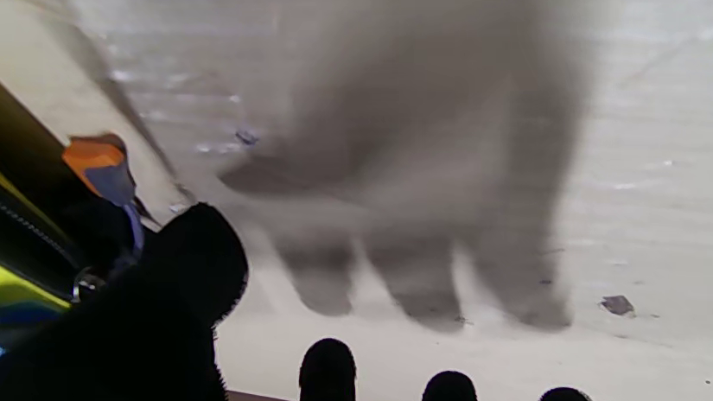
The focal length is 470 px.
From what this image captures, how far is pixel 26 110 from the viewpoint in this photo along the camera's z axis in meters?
0.107

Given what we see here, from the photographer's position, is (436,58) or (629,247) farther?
(629,247)

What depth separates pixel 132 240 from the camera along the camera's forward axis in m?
0.128

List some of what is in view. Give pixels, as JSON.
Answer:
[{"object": "small metal slider ring", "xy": [82, 287]}]

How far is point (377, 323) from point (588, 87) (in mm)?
138

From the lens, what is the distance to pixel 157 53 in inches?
3.32

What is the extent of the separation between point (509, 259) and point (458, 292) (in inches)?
1.13

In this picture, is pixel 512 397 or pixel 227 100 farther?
pixel 512 397

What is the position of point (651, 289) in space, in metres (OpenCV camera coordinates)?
(0.078, 0.024, 0.124)

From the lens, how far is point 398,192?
0.354 feet

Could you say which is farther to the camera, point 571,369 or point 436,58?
point 571,369

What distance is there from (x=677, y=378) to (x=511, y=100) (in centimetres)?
16.5

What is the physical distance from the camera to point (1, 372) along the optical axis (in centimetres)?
5.9

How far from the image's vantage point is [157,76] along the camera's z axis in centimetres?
9.0

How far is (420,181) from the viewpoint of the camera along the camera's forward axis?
0.103 metres

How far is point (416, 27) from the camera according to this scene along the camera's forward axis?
0.232 ft

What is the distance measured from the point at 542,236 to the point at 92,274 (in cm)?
11.6

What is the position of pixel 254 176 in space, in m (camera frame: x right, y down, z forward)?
(-0.025, -0.006, 0.113)
